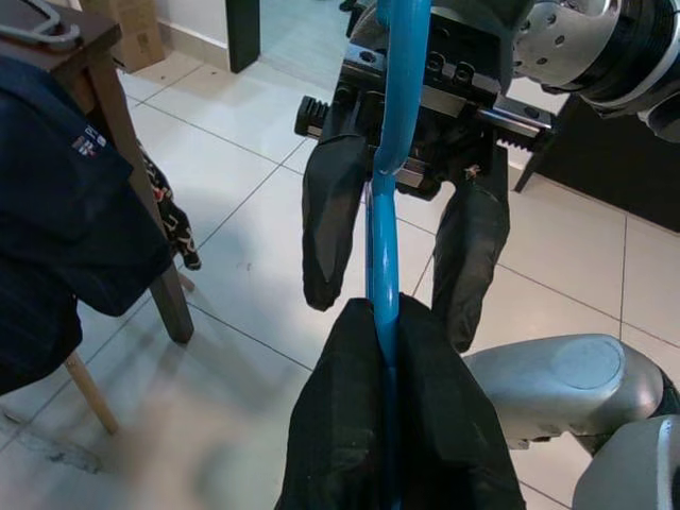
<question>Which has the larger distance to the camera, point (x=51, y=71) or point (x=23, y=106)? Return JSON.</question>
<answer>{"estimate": "point (x=51, y=71)"}</answer>
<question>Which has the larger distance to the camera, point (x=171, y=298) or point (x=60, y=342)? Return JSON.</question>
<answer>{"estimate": "point (x=171, y=298)"}</answer>
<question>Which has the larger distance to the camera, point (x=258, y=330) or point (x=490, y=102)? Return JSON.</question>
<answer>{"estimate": "point (x=258, y=330)"}</answer>
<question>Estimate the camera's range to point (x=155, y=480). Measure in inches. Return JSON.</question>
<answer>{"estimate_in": 32.1}</answer>
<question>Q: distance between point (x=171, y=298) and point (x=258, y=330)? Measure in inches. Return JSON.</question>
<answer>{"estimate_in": 10.1}</answer>
